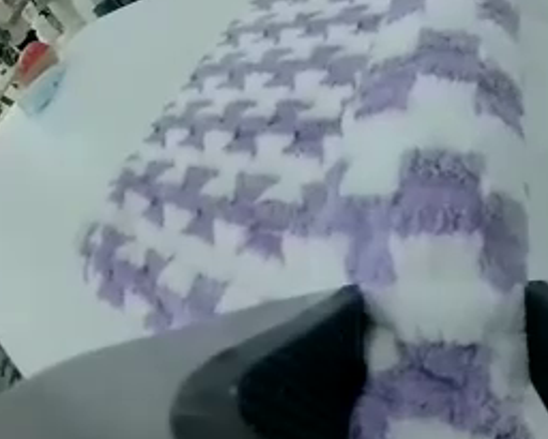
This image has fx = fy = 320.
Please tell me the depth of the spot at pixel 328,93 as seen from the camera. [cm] about 20.7 cm
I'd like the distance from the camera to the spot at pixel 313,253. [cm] about 16.7 cm
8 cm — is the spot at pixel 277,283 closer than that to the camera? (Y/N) N
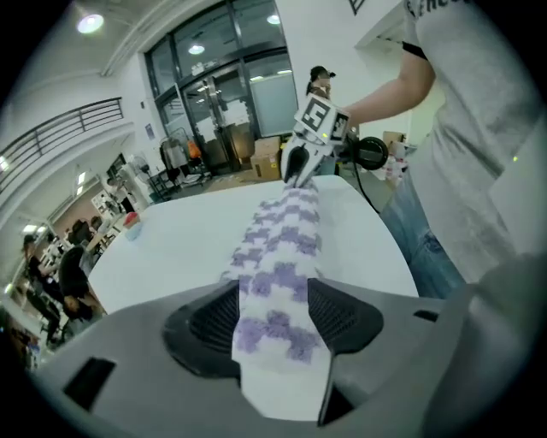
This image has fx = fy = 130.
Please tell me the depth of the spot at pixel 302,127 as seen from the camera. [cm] about 22.6 cm
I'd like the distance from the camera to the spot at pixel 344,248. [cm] about 21.7 cm
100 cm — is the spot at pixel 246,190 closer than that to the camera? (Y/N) Y
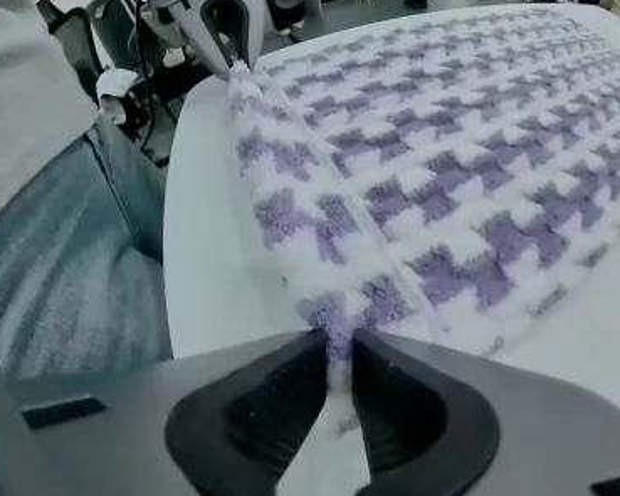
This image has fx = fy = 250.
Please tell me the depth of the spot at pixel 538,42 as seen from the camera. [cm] about 20.4 cm
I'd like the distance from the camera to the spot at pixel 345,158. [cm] about 16.4 cm
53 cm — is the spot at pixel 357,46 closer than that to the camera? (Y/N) Y
